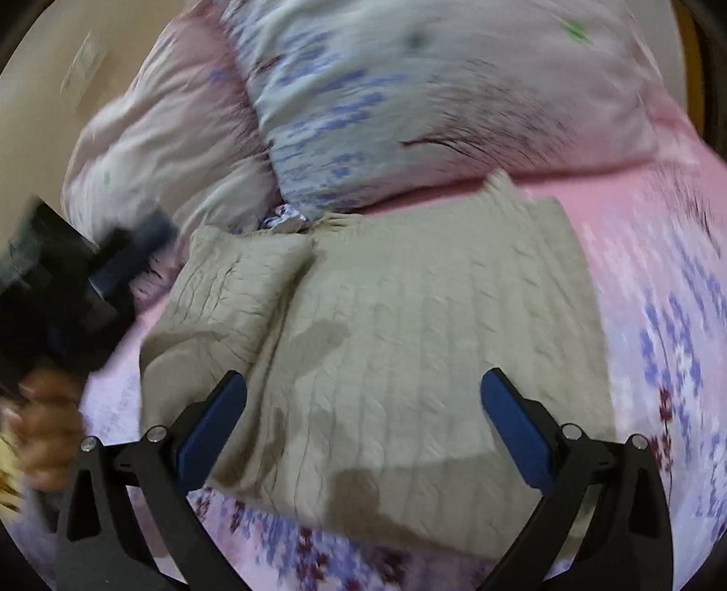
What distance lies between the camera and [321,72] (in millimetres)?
171

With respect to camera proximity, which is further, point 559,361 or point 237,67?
point 237,67

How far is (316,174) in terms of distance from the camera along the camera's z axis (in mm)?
236

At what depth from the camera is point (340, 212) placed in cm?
26.0

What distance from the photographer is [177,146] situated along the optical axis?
22.7 centimetres

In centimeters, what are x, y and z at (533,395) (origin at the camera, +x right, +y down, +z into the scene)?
(7.4, 4.3, 10.3)

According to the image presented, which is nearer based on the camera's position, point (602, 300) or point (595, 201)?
point (602, 300)

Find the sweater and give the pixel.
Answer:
(389, 344)

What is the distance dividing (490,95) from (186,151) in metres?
0.292

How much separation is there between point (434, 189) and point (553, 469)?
22.6cm

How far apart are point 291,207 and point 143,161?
0.635 ft

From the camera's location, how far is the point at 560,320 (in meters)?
0.117

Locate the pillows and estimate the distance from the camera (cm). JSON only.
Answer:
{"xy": [412, 98], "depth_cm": 16.7}

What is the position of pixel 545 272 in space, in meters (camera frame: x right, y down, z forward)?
(0.100, -0.012, 0.135)

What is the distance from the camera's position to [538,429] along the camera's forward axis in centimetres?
6.6

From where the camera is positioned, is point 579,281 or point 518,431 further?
point 579,281

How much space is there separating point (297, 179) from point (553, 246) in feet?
0.724

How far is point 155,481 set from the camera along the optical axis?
44 millimetres

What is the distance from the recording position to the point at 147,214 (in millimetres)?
261
